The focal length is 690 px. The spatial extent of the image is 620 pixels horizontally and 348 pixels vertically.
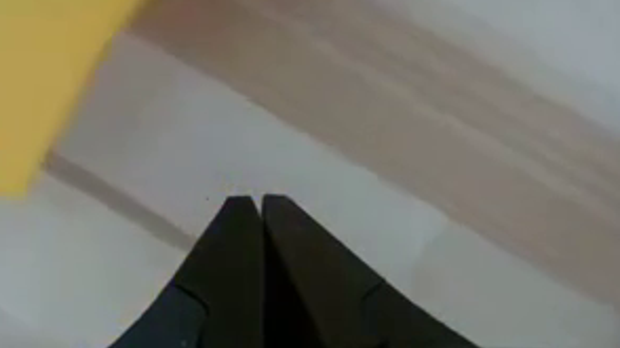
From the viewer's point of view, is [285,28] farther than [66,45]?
Yes

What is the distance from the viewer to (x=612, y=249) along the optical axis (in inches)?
7.36

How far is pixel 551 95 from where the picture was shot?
0.566ft

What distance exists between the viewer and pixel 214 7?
16.0cm

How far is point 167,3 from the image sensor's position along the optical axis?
0.159m

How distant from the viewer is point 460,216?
18.2cm

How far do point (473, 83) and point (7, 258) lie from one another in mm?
130

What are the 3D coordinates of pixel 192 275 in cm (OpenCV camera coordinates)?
(-1.3, 1.1, 7.7)

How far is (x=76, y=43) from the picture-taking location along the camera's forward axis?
0.353ft

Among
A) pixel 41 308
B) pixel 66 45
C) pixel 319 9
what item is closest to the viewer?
pixel 66 45

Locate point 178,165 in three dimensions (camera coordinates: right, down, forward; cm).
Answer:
(-3.4, -0.2, 17.4)

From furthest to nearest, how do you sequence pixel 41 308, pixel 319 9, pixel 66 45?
pixel 41 308 → pixel 319 9 → pixel 66 45

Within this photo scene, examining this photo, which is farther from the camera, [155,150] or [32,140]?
[155,150]

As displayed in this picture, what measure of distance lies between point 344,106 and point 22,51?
8.4 cm

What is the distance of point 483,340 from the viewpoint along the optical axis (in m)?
0.195

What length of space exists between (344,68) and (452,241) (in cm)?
5.3

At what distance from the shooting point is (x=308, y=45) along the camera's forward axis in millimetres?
165

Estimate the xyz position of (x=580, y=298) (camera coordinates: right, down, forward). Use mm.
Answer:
(67, 31, 191)

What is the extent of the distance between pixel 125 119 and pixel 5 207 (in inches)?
1.69

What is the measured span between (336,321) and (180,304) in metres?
0.016

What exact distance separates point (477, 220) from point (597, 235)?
29 mm

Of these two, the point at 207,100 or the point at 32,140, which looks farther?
the point at 207,100

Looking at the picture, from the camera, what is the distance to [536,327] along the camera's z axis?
0.194 meters
